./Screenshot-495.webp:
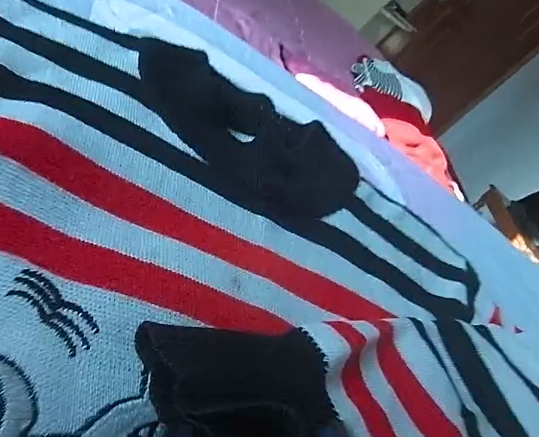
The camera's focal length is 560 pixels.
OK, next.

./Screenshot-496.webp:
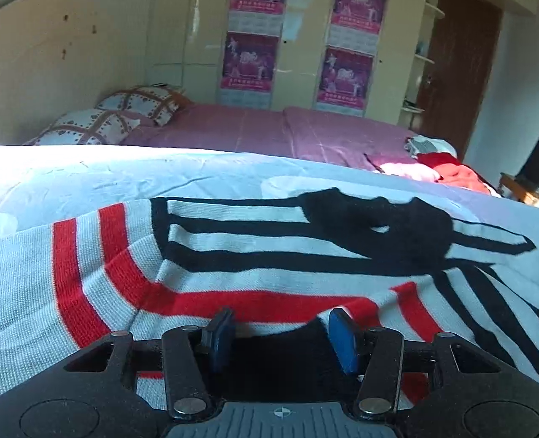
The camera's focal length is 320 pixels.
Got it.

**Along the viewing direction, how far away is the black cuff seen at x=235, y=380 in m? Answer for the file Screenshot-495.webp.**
It's about 0.13 m away.

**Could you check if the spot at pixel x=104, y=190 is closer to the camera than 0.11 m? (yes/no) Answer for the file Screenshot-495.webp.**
no

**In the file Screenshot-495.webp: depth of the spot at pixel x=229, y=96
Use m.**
It's roughly 0.30 m from the lens.

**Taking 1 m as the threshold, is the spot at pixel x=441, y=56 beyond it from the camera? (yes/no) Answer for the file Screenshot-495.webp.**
yes

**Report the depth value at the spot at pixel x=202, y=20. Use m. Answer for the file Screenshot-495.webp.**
0.36 m or so.

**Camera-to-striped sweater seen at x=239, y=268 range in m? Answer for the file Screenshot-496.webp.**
That's 0.18 m.

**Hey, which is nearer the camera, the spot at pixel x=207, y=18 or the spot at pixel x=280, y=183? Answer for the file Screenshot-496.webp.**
Going with the spot at pixel x=280, y=183.

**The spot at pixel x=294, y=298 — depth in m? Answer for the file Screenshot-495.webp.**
Close to 0.23 m.

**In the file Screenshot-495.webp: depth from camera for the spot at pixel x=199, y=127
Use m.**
It's roughly 0.26 m from the lens.

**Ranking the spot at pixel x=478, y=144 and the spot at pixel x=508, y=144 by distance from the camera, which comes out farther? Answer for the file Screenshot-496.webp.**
The spot at pixel x=478, y=144, by depth.

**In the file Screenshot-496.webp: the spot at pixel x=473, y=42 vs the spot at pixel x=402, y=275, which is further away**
The spot at pixel x=473, y=42 sits farther back.

